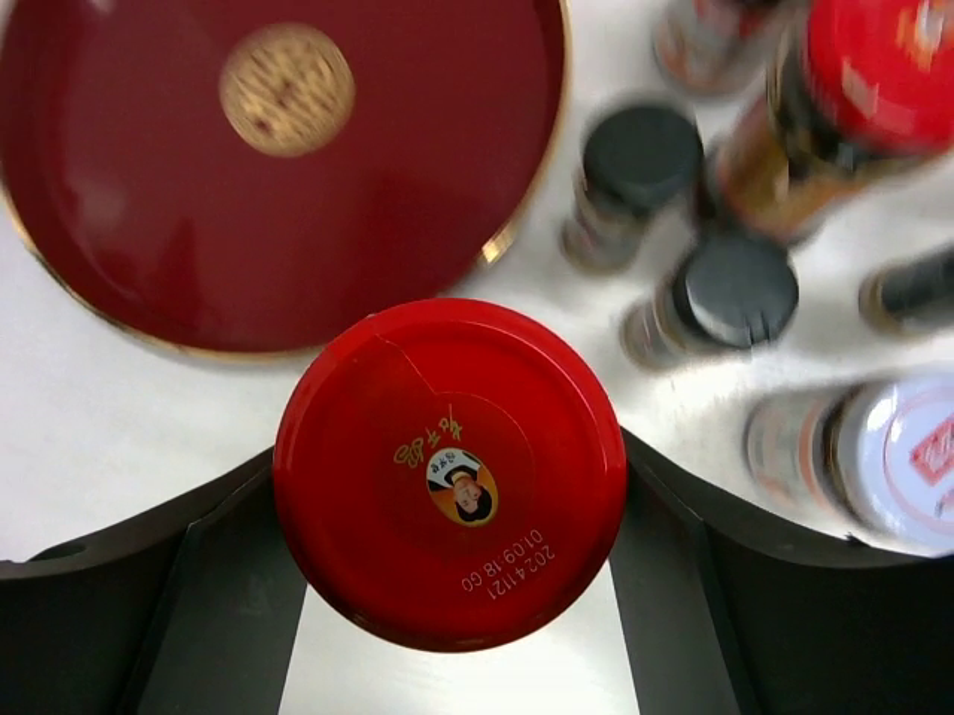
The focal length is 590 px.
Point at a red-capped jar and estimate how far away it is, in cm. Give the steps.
Location: (449, 472)
Opposite edges: (275, 475), (625, 475)
Size in the image = 625 - 275 = 350 px
Physical size ≈ 6.3 cm
Depth = focal length · physical size / size in the image = 590 · 6.3 / 350 = 10.6 cm
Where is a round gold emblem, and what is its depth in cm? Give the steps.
Location: (286, 88)
Opposite edges: (234, 130), (339, 51)
Size in the image = √((339 - 234)² + (130 - 51)²) = 131 px
Physical size ≈ 7.1 cm
Depth = focal length · physical size / size in the image = 590 · 7.1 / 131 = 32.0 cm
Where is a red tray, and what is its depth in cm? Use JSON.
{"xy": [164, 209], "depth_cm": 31.2}
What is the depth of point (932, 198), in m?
0.295
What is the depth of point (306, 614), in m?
0.288
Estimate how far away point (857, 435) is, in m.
0.196
